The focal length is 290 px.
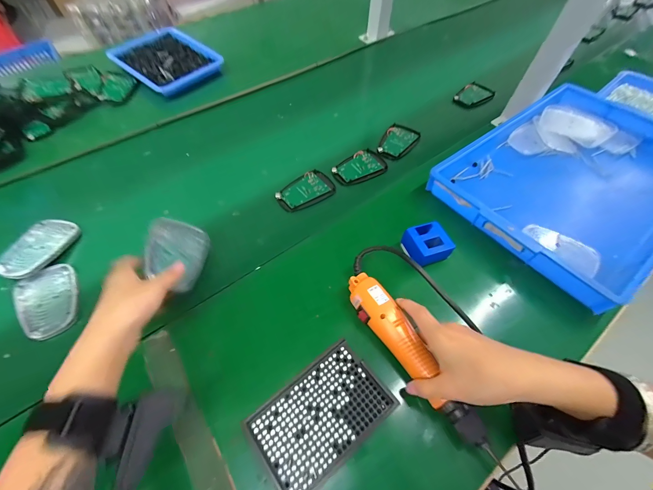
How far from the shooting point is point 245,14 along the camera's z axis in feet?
3.362

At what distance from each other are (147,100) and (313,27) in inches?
28.16

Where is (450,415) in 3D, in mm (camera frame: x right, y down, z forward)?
(126, 172, 292)

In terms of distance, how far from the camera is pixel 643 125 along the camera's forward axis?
525mm

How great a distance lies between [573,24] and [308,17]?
867mm

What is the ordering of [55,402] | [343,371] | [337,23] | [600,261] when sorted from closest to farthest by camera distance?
[55,402] < [343,371] < [600,261] < [337,23]

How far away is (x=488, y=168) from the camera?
510mm

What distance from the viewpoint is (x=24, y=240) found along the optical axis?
42.9cm

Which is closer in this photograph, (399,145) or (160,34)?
(399,145)

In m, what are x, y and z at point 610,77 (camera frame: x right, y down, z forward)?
(0.685, -0.403, 0.700)

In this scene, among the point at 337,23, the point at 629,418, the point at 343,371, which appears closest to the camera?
the point at 629,418

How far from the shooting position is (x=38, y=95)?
567 millimetres

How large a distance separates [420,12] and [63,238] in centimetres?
111.9

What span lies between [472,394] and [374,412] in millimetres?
100

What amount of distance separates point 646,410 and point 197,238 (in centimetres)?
49.0

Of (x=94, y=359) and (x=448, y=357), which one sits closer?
(x=94, y=359)

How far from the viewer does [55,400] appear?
200 mm

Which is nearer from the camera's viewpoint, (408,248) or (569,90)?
(408,248)

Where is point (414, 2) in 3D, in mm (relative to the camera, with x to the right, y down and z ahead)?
(278, -759, 909)

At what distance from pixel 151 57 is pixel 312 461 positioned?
0.849 metres

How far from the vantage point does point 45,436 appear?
190 mm

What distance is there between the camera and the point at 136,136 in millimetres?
568

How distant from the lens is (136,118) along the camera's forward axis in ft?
2.039
